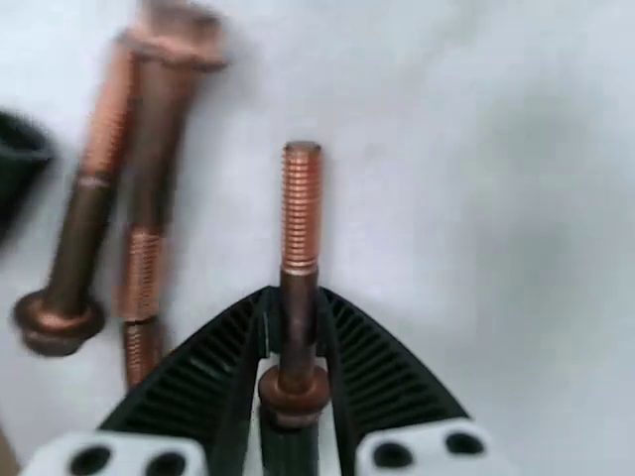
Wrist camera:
[INFO] 3D distance between the bolt @ x=299, y=209 and the point at x=45, y=144: 2.4 inches
[INFO] 3D distance between the point at x=488, y=254 and the point at x=422, y=268: 0.7 inches
[INFO] 3D distance between the point at x=492, y=217 and the point at x=57, y=256: 4.4 inches
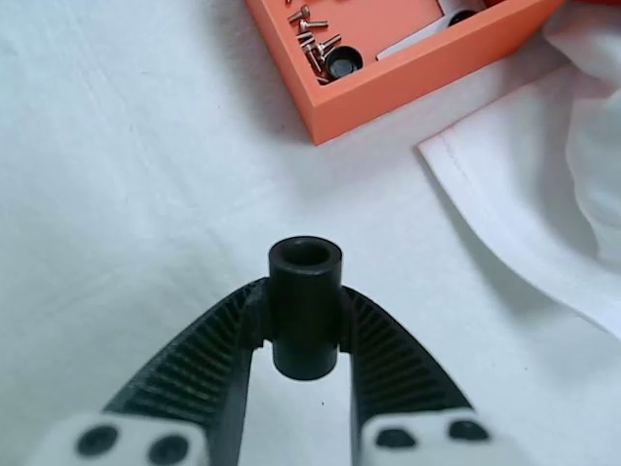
[INFO] 3D distance between the sleeve @ x=304, y=334 and the point at x=46, y=108: 6.5 inches
[INFO] 3D distance between the point at x=157, y=252 and the point at x=278, y=157: 2.7 inches
[INFO] 3D distance between the point at x=453, y=85 and the point at x=374, y=447: 6.6 inches
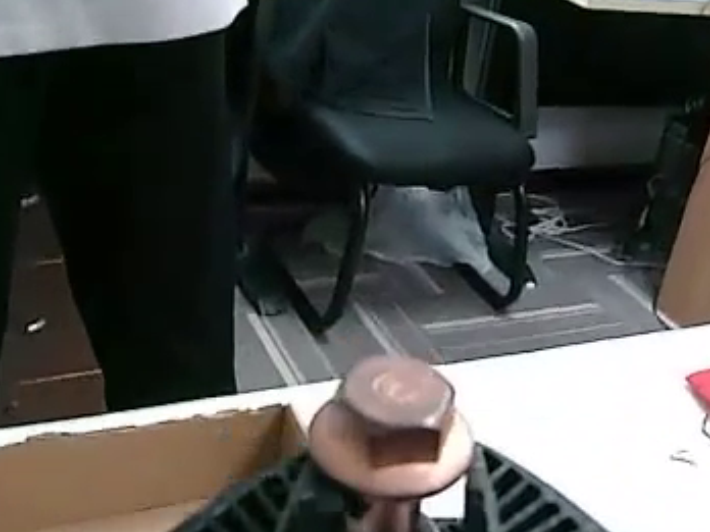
[INFO] 3D distance between the point at x=337, y=445 and the bolt @ x=380, y=422: 0.3 inches
[INFO] 3D distance between the point at x=549, y=343 and the point at x=117, y=27: 48.8 inches
[INFO] 3D distance between the point at x=384, y=284 and the point at x=366, y=304: 3.9 inches
